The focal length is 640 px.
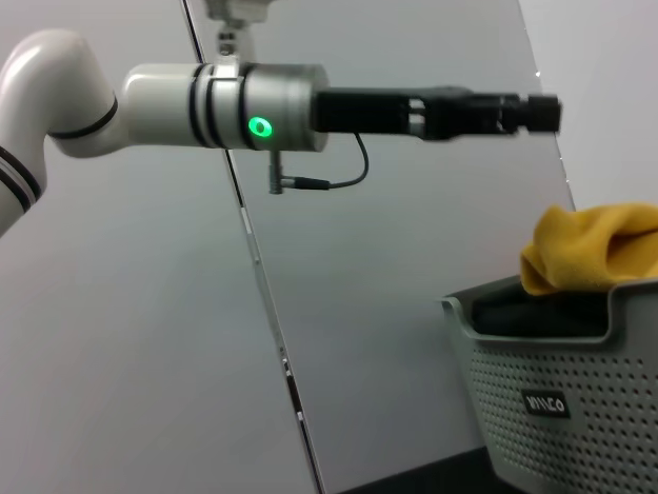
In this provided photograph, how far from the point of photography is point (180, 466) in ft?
2.352

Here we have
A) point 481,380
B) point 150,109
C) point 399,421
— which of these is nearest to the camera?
point 150,109

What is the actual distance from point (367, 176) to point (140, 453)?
411 millimetres

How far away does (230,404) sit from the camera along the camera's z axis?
72.8cm

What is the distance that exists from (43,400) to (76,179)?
249 millimetres

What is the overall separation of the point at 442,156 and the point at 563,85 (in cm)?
16.4

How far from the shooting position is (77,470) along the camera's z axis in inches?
27.88

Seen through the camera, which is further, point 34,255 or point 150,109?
point 34,255

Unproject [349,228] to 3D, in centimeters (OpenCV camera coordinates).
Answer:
(2.4, -2.3, 76.8)

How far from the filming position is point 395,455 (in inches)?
29.26

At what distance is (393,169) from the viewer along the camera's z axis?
78.2cm

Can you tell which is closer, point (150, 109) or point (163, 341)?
point (150, 109)

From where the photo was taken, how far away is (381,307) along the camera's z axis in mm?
760

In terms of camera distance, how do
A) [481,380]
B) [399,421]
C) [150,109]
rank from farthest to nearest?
[399,421]
[481,380]
[150,109]

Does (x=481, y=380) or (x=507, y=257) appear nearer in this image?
(x=481, y=380)

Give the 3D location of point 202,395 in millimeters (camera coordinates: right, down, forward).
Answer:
(-143, 168, 726)

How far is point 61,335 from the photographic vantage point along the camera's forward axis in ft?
2.342

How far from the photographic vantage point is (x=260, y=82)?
0.451m

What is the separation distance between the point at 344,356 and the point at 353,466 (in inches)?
4.88

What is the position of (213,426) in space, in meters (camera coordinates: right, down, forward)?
(-0.130, 0.202, 0.724)

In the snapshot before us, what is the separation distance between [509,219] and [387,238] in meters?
0.156

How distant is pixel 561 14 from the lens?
2.453 ft

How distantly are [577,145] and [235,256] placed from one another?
17.01 inches
